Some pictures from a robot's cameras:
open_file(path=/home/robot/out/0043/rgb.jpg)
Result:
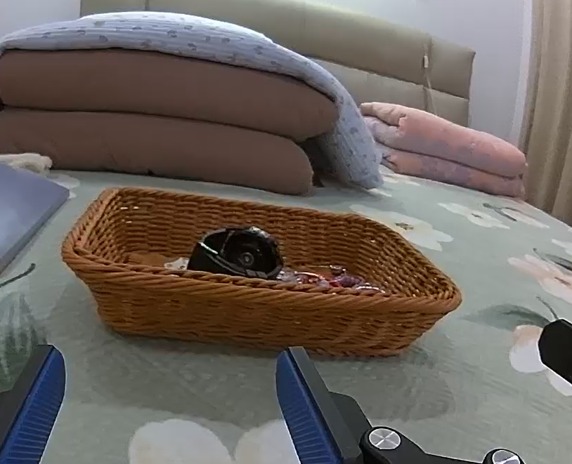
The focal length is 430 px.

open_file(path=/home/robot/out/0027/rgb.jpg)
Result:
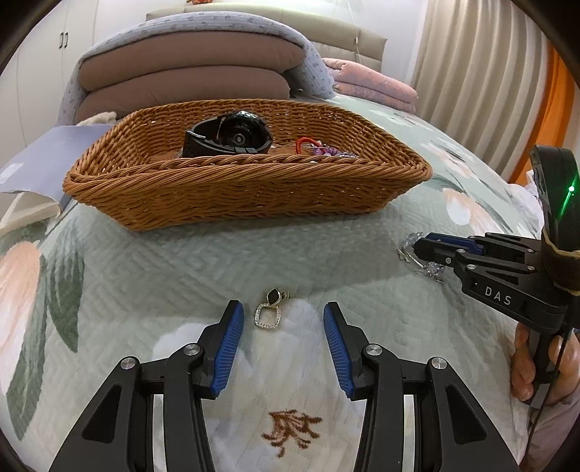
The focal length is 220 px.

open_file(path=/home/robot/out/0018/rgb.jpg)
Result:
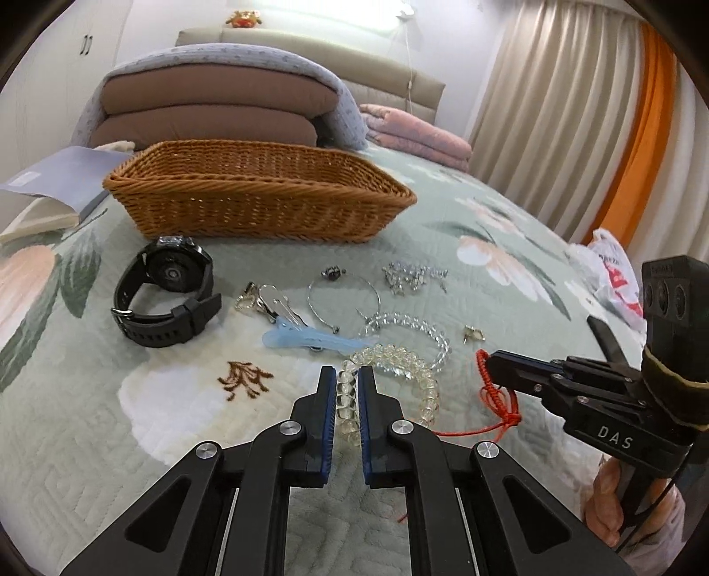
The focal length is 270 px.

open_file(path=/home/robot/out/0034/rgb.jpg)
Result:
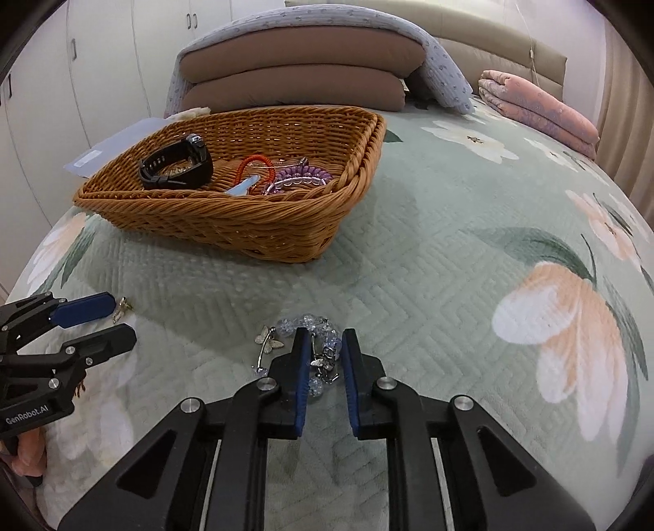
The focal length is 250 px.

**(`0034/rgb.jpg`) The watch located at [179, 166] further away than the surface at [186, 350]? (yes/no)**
Yes

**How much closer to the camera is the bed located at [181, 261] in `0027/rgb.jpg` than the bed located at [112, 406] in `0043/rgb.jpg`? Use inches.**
3.1 inches

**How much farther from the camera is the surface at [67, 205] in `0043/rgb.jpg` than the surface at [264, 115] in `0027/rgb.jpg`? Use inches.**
10.6 inches

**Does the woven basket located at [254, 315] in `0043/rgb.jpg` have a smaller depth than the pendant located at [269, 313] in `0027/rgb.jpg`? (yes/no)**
No

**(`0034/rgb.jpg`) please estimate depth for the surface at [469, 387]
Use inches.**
Roughly 4.1 inches

